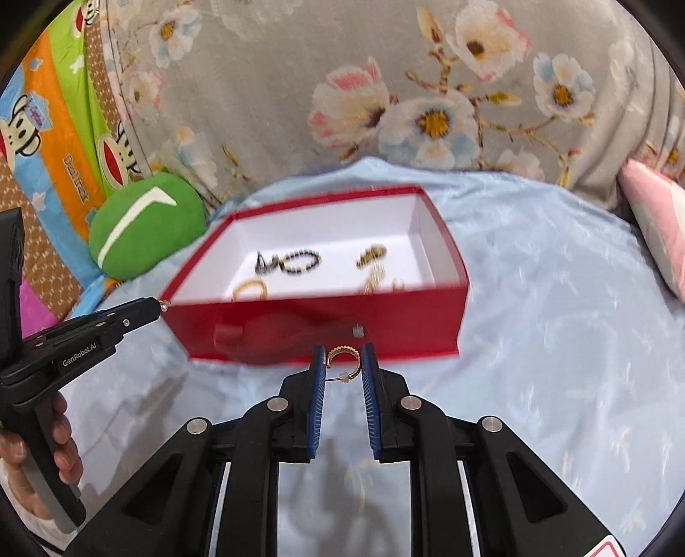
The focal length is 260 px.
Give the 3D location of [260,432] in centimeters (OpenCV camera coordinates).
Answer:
(-2.4, 4.1, 6.4)

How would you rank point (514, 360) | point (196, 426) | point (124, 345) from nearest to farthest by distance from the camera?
point (196, 426), point (514, 360), point (124, 345)

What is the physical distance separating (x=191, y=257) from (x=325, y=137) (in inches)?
14.83

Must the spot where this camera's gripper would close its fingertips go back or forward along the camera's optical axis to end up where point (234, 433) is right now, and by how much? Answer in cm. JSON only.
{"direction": "back", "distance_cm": 6.1}

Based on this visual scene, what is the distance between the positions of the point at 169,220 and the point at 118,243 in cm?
15.2

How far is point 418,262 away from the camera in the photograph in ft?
1.214

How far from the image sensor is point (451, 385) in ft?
0.715

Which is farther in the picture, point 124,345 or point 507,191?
point 507,191

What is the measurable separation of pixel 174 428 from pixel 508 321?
1.267ft

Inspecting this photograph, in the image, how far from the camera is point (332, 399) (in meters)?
0.229

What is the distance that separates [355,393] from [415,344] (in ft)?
0.236

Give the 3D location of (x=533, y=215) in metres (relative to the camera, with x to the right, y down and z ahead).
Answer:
(0.344, -0.132, 0.380)

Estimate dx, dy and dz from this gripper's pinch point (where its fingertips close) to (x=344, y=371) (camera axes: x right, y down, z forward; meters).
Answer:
(-0.001, 0.045, 0.123)

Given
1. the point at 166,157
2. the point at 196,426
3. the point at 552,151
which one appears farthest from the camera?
the point at 166,157

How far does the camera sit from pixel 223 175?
0.597 metres

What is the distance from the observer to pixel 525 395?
0.619 feet

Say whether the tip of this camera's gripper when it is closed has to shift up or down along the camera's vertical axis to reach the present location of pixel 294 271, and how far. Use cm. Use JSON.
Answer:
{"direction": "up", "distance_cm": 6.2}

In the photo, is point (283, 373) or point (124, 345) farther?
point (124, 345)

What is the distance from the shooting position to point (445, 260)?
277 millimetres

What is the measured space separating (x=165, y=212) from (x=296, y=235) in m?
0.399

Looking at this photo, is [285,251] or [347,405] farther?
[285,251]

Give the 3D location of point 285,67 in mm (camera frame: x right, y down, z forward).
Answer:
(-115, -432, 378)

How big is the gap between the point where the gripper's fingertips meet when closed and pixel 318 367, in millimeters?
30

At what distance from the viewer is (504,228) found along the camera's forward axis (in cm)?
38.1

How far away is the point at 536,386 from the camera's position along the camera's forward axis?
19.1 cm

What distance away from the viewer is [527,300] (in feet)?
0.893

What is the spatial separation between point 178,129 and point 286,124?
0.972ft
